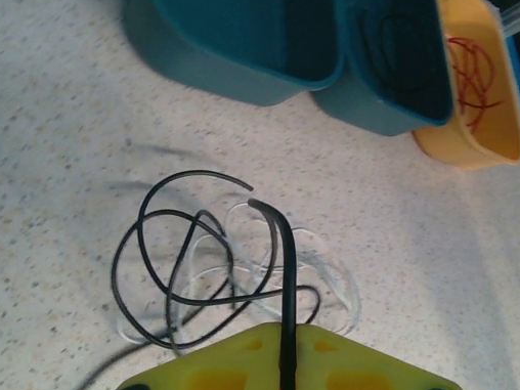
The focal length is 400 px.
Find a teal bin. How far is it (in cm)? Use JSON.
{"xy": [235, 26], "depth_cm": 34.0}
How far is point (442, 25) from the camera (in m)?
0.442
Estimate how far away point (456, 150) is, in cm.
45.3
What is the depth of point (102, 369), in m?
0.221
